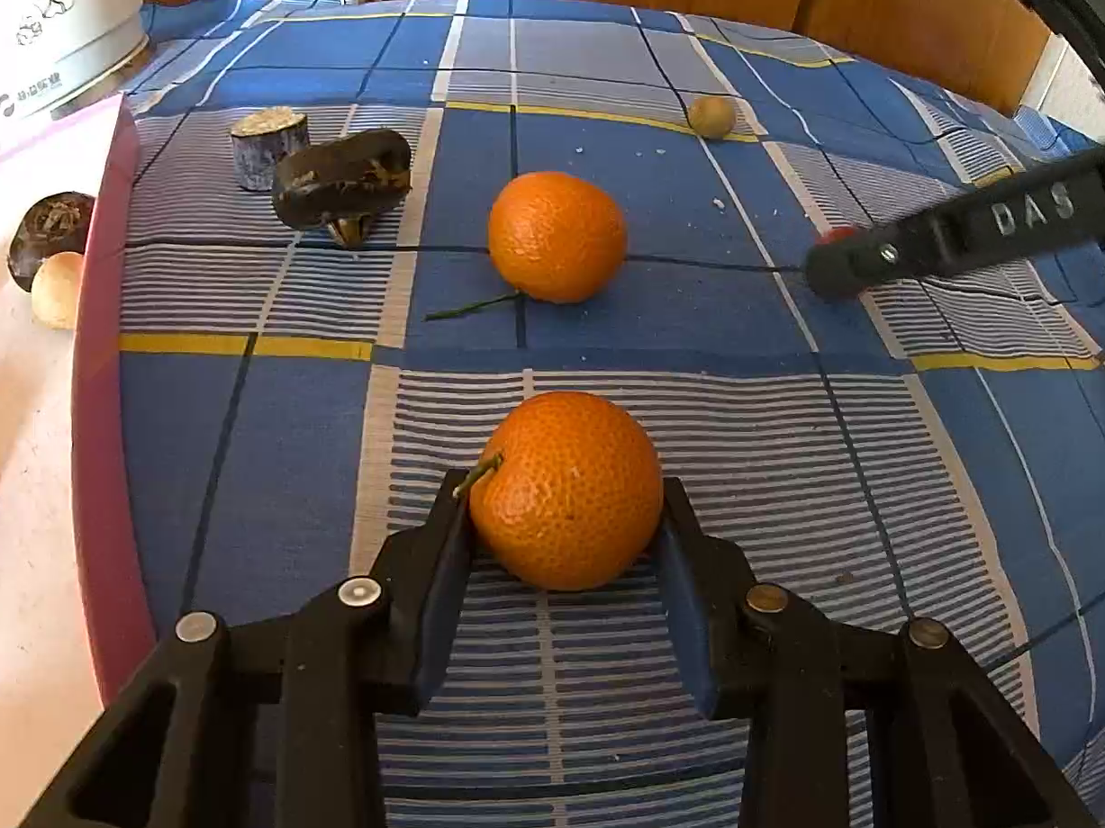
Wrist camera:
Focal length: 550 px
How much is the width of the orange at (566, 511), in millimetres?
Approximately 35mm.
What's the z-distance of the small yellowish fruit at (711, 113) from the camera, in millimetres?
Estimated at 253mm.
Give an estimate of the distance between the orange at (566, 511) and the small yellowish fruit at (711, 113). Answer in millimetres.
Around 229mm, point to point.
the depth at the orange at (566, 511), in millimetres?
91mm.
